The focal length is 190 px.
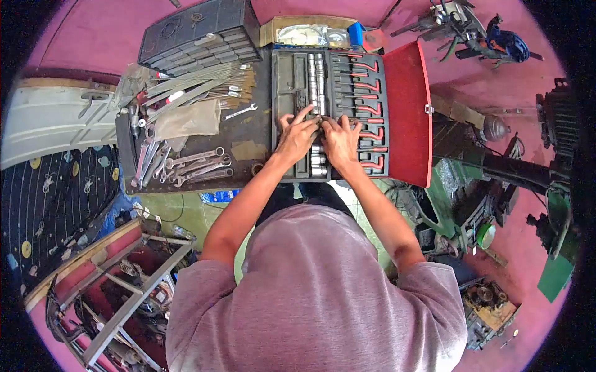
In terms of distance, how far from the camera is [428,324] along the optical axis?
0.13m

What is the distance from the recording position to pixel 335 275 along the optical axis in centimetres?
22.1

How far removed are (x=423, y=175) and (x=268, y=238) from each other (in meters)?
0.38

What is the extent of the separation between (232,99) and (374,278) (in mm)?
539

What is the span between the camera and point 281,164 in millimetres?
451

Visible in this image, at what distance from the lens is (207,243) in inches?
13.59

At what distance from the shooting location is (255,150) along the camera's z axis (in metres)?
0.53

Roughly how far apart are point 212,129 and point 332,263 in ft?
1.53

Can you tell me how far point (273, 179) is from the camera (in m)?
0.44

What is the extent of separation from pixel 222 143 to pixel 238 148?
54 mm

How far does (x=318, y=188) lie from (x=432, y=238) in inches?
48.16

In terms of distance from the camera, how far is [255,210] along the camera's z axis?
1.317 ft

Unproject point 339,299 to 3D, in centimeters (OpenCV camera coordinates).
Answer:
(5.2, 12.7, 18.4)

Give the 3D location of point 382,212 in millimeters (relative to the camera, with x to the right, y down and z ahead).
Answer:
(188, 54, 366)

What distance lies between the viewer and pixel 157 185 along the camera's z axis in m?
0.56

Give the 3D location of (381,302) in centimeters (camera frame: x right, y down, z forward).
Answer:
(10.1, 13.1, 17.2)

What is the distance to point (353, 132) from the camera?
16.64 inches

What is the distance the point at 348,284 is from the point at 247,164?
43.4 cm

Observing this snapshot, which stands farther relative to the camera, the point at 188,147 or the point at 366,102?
the point at 188,147
